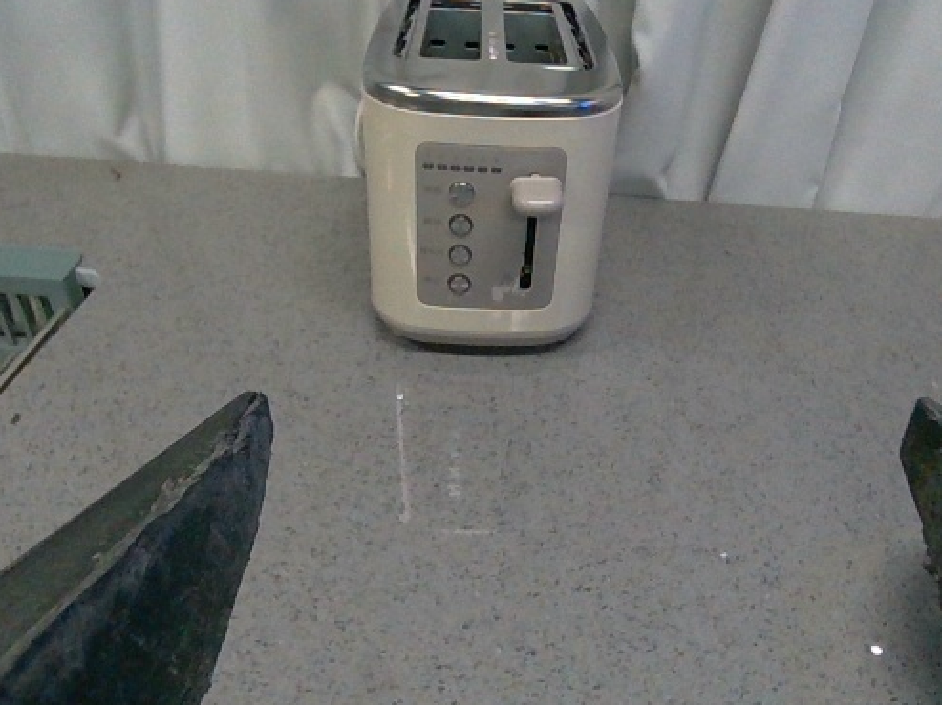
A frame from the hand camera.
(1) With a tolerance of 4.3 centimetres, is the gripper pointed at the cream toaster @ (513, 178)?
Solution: No
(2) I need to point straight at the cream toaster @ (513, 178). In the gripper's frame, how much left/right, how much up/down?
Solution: Go 0.008 metres left and 0.098 metres down.
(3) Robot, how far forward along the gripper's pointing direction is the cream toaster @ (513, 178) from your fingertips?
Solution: Around 0.321 metres forward.
